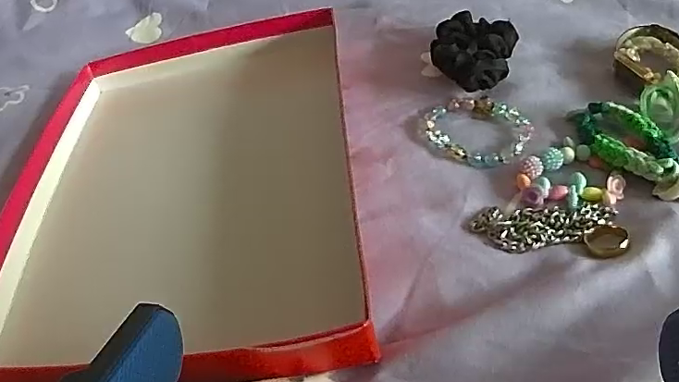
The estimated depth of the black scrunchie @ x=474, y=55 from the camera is 37.4 cm.
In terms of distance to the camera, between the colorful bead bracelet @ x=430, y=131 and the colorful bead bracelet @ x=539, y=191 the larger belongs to the colorful bead bracelet @ x=430, y=131.
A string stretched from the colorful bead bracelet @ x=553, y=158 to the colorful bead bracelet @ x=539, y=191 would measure 2.7 cm.
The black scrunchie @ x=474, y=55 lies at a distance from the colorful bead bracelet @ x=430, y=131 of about 6.8 cm.
